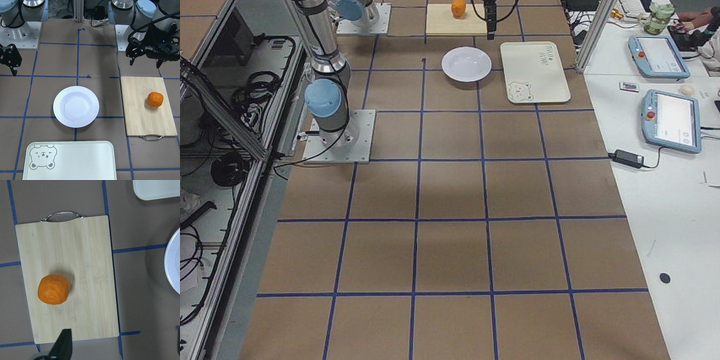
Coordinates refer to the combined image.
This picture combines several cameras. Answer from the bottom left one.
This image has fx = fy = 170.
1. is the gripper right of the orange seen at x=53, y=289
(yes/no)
Yes
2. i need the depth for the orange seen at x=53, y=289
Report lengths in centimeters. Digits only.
40.2
